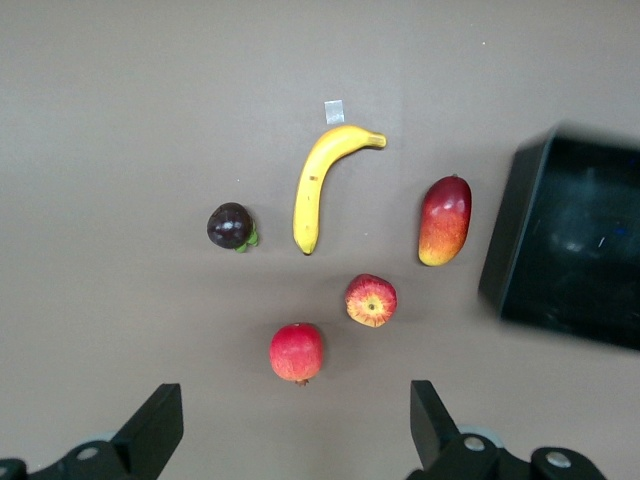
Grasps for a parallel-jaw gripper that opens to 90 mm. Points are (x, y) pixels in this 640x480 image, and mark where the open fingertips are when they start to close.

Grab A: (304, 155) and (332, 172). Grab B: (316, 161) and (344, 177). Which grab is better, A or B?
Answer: A

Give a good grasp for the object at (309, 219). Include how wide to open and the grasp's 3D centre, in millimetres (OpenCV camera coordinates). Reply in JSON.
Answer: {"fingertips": [[296, 163], [331, 186]], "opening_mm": 57, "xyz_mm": [-13, -95, 533]}

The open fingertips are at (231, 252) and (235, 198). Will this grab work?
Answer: Yes

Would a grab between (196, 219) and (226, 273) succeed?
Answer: No

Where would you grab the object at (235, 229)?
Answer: [[221, 197], [249, 253]]

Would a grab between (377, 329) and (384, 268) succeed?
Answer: Yes

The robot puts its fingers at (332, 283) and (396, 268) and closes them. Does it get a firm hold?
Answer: No

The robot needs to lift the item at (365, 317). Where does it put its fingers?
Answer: [[339, 305], [401, 288]]

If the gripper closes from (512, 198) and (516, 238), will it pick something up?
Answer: No

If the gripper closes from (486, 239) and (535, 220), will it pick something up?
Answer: Yes

